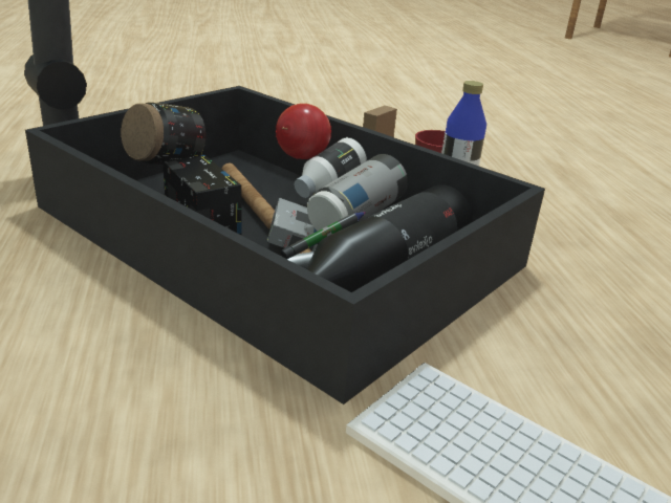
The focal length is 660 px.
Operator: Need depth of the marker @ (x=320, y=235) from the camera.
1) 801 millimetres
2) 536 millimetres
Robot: 1
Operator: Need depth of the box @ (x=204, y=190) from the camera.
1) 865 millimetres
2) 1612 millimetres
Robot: 1
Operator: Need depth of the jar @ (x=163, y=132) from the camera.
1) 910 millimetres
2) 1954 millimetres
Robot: 1
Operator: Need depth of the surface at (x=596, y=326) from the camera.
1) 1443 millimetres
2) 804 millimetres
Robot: 2
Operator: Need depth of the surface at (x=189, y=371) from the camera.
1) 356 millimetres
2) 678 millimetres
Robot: 2
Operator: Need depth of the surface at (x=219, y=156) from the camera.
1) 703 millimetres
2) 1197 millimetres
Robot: 2
